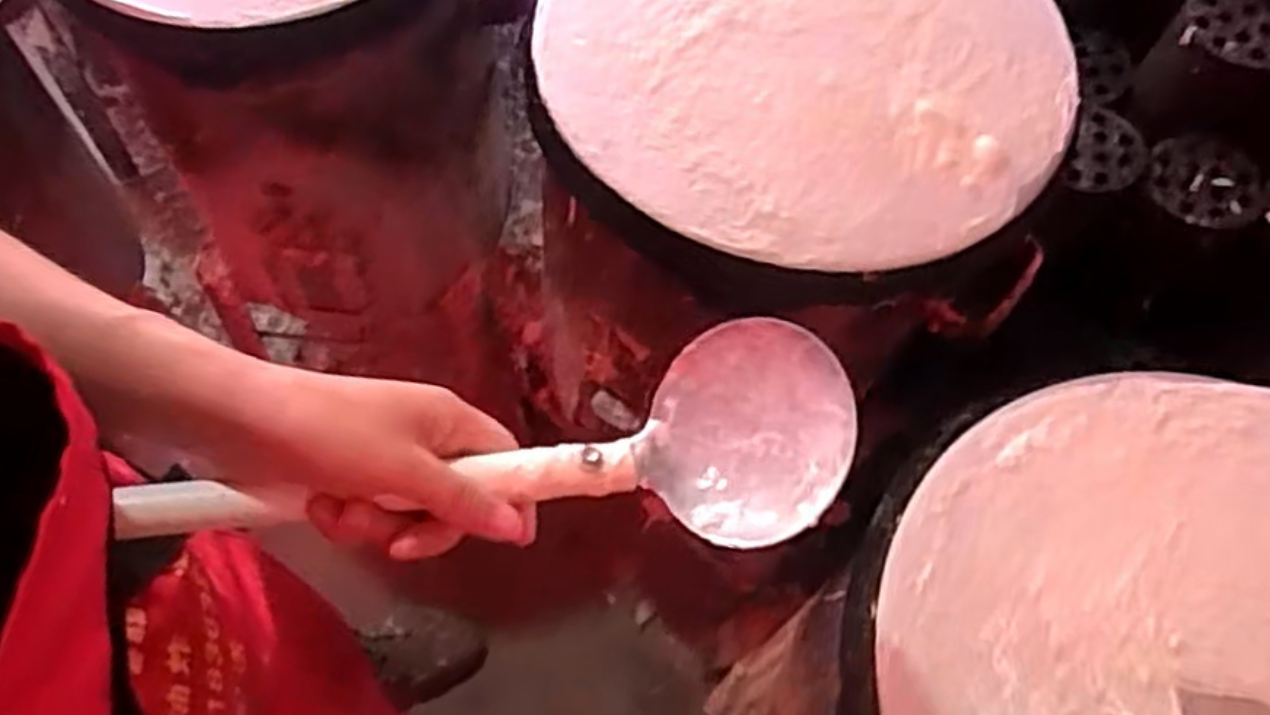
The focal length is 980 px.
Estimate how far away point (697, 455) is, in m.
0.384
